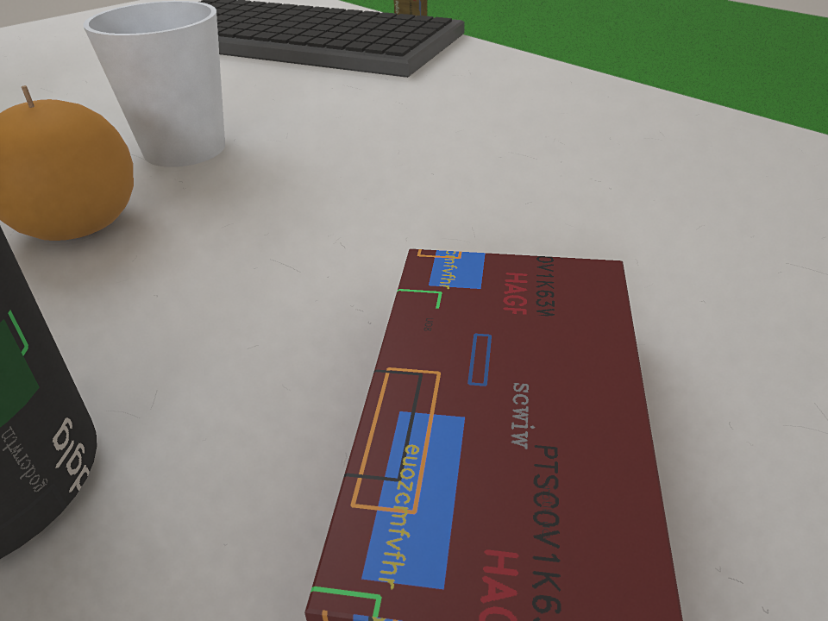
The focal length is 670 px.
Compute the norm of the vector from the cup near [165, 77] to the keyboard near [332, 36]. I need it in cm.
It's about 24.2 cm.
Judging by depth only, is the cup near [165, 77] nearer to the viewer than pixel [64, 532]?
No
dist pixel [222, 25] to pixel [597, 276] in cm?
About 52.2 cm, straight-line.
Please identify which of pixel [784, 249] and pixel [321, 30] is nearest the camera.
Looks like pixel [784, 249].
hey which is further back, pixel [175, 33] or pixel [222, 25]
Pixel [222, 25], I'd say.
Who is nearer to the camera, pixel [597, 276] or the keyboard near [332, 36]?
I'd say pixel [597, 276].
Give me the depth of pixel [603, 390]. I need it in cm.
Looks like 21.4 cm.
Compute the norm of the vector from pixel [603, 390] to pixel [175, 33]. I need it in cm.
That's roughly 31.6 cm.
